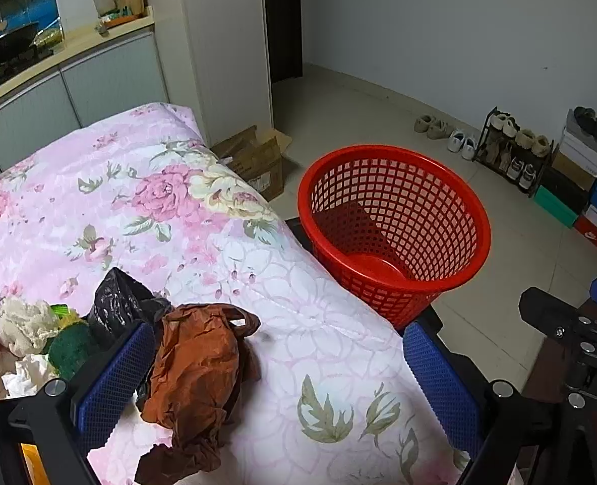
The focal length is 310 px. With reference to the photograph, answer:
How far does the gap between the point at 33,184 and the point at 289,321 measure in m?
0.384

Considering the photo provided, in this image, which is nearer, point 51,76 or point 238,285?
point 238,285

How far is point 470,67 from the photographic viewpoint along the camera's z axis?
4.549ft

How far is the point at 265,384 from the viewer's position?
171 mm

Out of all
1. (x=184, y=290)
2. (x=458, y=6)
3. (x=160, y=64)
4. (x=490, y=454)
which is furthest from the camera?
(x=458, y=6)

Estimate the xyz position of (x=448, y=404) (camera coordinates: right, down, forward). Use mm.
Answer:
(45, 47, 75)

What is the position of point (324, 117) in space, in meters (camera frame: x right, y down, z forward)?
(0.162, -0.740, 1.746)

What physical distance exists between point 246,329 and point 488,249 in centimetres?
23.9

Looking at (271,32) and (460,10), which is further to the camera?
(271,32)

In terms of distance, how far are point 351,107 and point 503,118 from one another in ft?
3.155

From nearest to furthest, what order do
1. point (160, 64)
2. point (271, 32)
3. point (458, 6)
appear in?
point (160, 64), point (458, 6), point (271, 32)

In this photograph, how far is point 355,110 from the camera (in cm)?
182.8

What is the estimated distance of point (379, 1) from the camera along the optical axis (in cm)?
147.5

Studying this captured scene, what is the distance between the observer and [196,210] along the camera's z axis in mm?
264

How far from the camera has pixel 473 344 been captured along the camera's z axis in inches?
33.49

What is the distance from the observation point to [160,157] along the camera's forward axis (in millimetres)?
323

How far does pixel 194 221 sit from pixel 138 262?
60 mm

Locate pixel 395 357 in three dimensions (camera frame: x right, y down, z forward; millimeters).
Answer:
(62, 73, 183)

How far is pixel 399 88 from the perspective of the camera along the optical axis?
183.7 centimetres

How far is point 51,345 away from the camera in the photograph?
13.6 cm

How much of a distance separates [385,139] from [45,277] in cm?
167.4

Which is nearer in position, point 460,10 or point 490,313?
point 490,313

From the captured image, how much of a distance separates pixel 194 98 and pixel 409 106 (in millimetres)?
1470
